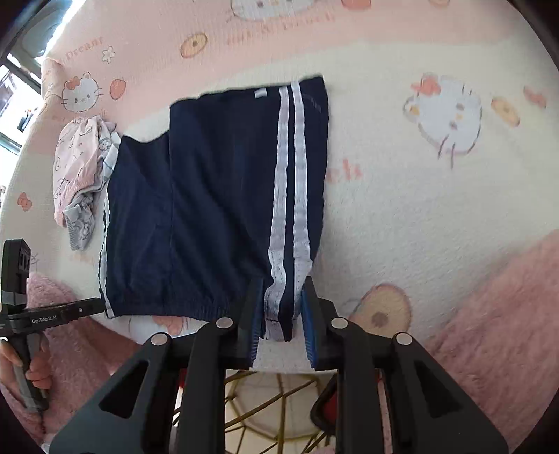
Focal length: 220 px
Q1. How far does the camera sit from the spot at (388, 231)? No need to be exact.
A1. around 14 centimeters

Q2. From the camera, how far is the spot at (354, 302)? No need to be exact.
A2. around 13 centimeters

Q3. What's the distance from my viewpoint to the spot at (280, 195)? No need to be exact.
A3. around 14 centimeters

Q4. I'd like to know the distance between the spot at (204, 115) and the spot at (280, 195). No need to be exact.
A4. around 12 centimeters

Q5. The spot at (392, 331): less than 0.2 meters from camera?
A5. yep

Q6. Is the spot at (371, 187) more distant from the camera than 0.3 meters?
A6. nope

